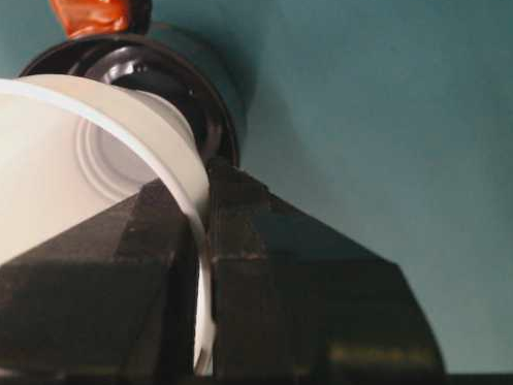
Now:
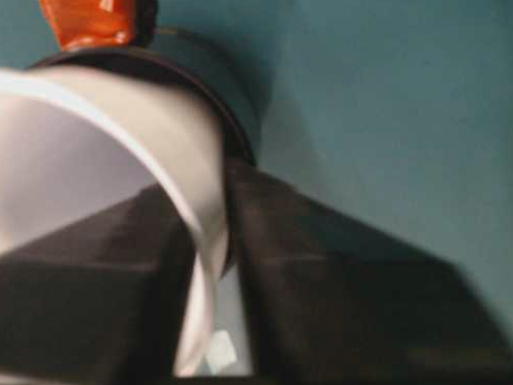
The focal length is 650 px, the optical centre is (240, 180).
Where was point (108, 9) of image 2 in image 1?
[106, 1]
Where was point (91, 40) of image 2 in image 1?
[92, 29]
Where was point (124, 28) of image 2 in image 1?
[120, 17]
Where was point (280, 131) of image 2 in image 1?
[264, 115]
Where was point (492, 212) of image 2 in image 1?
[460, 187]
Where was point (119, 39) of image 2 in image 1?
[116, 27]
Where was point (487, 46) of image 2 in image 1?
[449, 36]
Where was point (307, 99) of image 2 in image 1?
[288, 86]
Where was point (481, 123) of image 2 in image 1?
[446, 106]
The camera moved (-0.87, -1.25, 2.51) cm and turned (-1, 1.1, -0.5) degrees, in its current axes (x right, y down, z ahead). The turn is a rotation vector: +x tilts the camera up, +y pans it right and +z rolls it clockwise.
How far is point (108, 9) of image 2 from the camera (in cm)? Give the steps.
Same point in image 1: (106, 1)
Lens distortion: small
Without the rotation = (106, 1) rotated by (1, -1.1, 0.5) degrees = (94, -13)
Disparity in y = -13 - 9 = -22 px
Pixels from centre = -13 - 180 = -193 px
Depth = (focal length * move down - pixels from centre * move ahead) / disparity = (650 * (-1.25) - (-193) * 2.51) / (-22) = (-812.5 - (-484.43)) / (-22) = -328.07 / (-22) = 14.9 cm
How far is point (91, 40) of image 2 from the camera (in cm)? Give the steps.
Same point in image 1: (92, 29)
Lens distortion: small
Without the rotation = (92, 29) rotated by (1, -1.1, 0.5) degrees = (80, 15)
Disparity in y = 15 - 40 = -25 px
Pixels from centre = 15 - 180 = -165 px
Depth = (focal length * move down - pixels from centre * move ahead) / disparity = (650 * (-1.25) - (-165) * 2.51) / (-25) = (-812.5 - (-414.15)) / (-25) = -398.35 / (-25) = 15.9 cm
